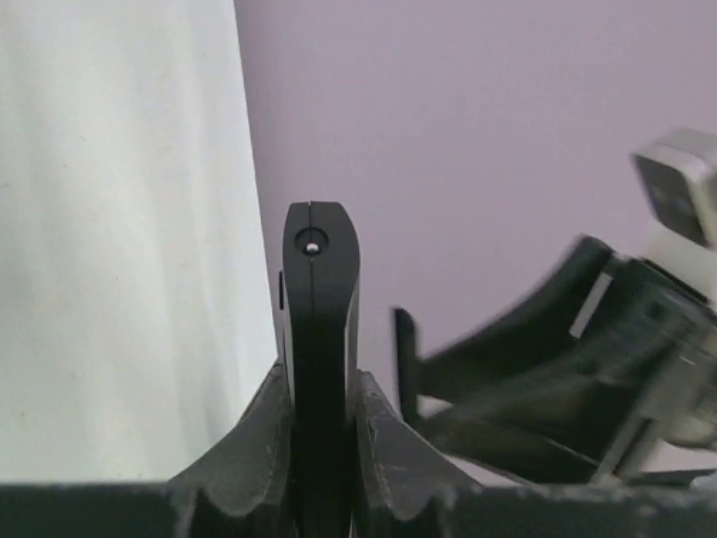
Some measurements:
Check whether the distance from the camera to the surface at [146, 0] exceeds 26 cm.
yes
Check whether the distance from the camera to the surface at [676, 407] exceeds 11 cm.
yes
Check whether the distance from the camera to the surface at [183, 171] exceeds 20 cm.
yes
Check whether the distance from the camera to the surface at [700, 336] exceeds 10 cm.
yes
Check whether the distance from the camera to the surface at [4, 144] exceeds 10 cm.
yes
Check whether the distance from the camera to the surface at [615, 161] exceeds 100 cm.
no
